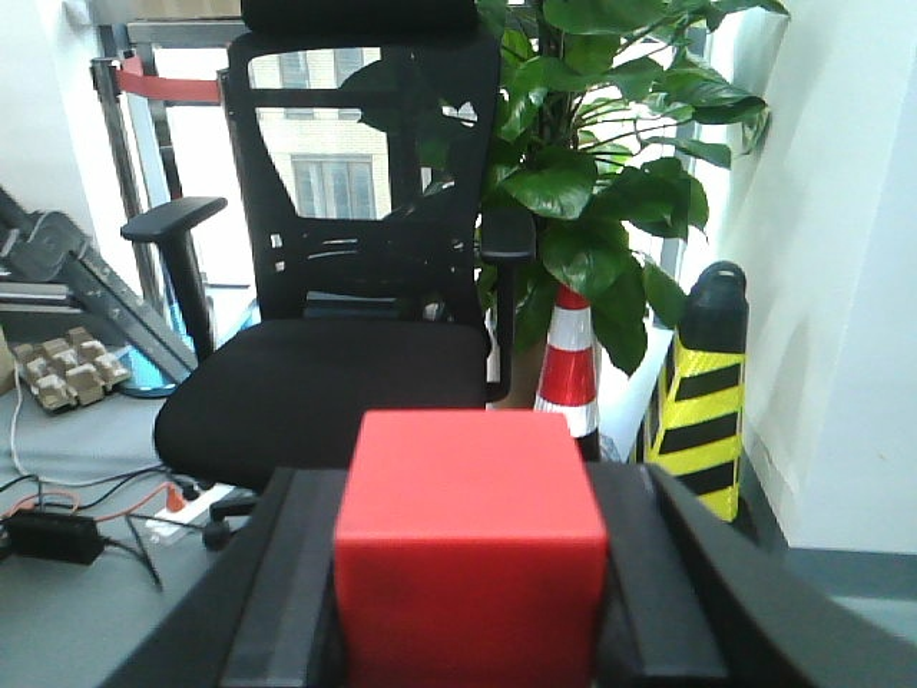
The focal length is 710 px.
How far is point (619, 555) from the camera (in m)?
0.093
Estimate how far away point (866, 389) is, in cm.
115.8
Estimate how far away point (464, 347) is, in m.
1.261
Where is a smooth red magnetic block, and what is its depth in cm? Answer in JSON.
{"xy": [473, 541], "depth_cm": 7.8}
